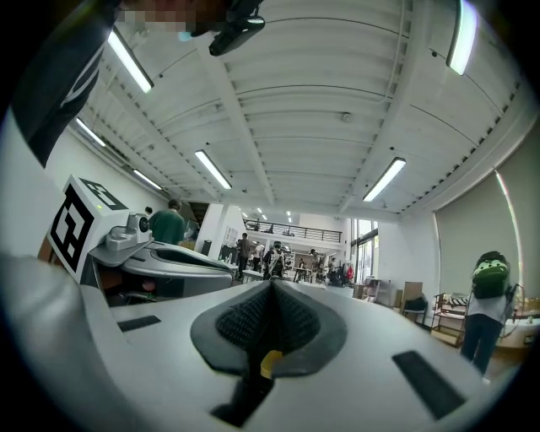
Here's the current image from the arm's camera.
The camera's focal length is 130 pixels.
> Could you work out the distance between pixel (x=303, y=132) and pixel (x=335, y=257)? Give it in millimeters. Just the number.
6060
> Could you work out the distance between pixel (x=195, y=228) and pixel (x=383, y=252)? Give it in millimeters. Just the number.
7129
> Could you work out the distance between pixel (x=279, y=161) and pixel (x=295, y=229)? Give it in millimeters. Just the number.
3855
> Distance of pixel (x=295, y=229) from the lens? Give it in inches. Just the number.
225
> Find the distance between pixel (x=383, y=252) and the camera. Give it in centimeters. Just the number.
345
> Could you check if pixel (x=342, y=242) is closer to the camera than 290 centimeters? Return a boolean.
False
